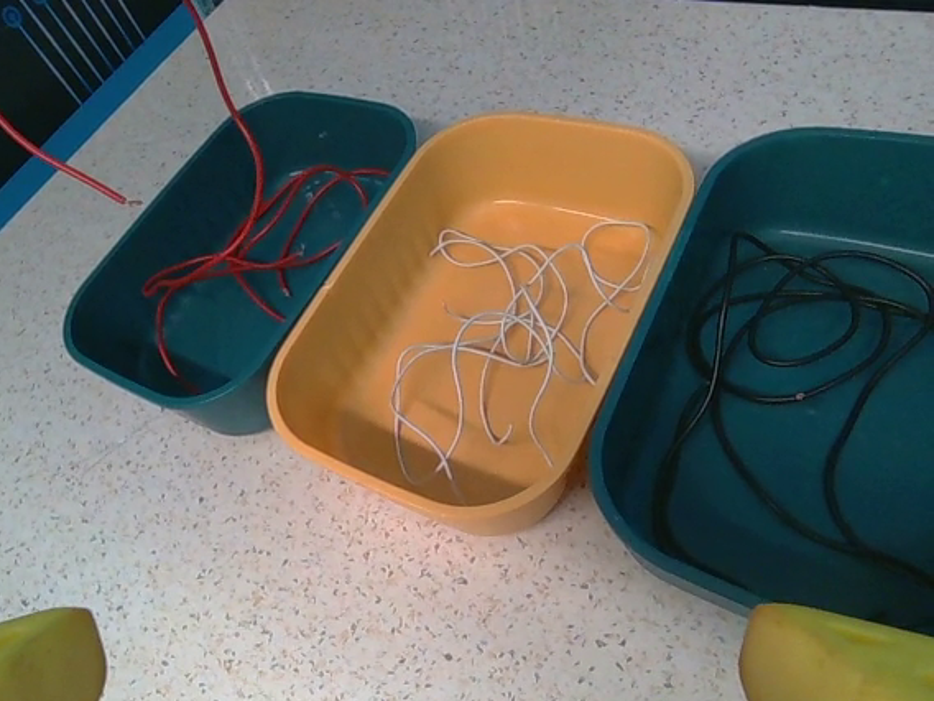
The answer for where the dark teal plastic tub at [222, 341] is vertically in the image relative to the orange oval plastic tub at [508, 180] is down.
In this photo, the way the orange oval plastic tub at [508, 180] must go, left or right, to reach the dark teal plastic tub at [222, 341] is left.
